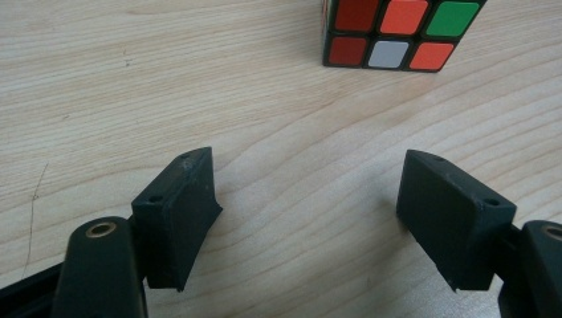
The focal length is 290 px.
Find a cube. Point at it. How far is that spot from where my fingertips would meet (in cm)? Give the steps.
Where the fingertips would meet: pixel (305, 178), depth ≈ 11.4 cm
Cube: pixel (398, 33), depth ≈ 11.8 cm
Forward = object depth − fingertip depth = 11.8 − 11.4 = 0.4 cm
Right of the fingertips ≈ 3.9 cm
Down from the fingertips ≈ -5.9 cm
Total distance = √(forward² + right² + down²) = √(0.4² + 3.9² + (-5.9)²) = 7.1 cm
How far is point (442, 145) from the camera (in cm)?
11.7
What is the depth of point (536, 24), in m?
0.153
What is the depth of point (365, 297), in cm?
9.0
